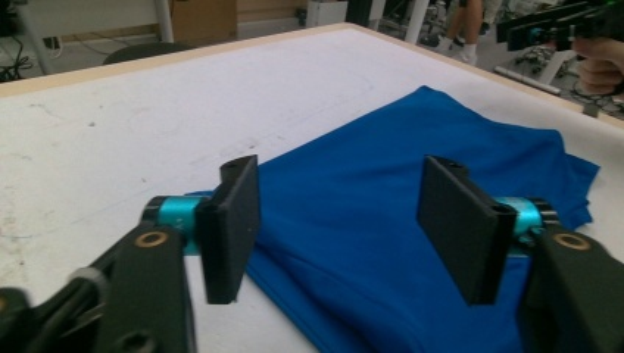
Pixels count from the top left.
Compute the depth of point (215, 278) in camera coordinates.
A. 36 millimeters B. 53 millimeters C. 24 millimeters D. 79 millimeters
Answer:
D. 79 millimeters
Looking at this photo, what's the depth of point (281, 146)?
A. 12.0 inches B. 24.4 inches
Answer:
A. 12.0 inches
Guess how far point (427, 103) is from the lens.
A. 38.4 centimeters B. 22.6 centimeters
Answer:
A. 38.4 centimeters
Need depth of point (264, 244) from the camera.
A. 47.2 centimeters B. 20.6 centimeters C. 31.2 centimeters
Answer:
B. 20.6 centimeters
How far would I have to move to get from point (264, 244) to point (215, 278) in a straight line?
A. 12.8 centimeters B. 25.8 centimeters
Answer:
A. 12.8 centimeters
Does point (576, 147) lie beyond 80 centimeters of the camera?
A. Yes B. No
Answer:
B. No
